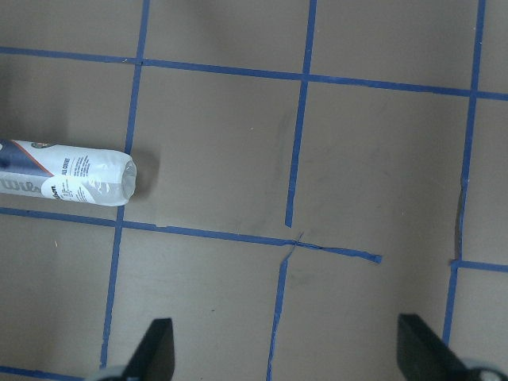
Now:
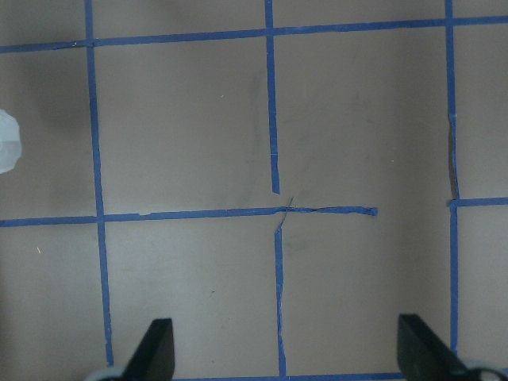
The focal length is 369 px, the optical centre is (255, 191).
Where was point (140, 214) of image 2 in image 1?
[157, 226]
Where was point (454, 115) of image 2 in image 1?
[466, 180]
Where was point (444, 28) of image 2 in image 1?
[467, 98]
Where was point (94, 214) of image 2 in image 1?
[114, 219]
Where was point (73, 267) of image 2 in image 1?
[85, 265]
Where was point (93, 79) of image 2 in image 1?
[136, 94]
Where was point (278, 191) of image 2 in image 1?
[290, 225]
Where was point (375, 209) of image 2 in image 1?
[380, 256]
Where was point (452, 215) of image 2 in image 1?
[452, 274]
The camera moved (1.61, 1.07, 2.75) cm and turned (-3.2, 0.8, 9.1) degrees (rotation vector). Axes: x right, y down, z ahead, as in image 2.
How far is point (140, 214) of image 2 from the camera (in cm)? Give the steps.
Match in image 1: (157, 226)
Lens distortion: small
Corrected for the turn = (157, 226) rotated by (3.2, -0.8, -9.1) degrees = (157, 221)
Parallax in x = 157 - 140 = 17 px
Pixels from centre = 157 - 255 = -98 px
Depth = (focal length × move right - pixels from centre × move ahead) / parallax = (369 × 1.61 - (-98) × 2.75) / 17 = (594.09 - (-269.5)) / 17 = 863.59 / 17 = 50.8 cm
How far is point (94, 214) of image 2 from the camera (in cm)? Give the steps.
Match in image 1: (114, 219)
Lens distortion: small
Corrected for the turn = (114, 219) rotated by (3.2, -0.8, -9.1) degrees = (113, 221)
Parallax in x = 113 - 94 = 19 px
Pixels from centre = 113 - 255 = -142 px
Depth = (focal length × move right - pixels from centre × move ahead) / parallax = (369 × 1.61 - (-142) × 2.75) / 19 = (594.09 - (-390.5)) / 19 = 984.59 / 19 = 51.8 cm
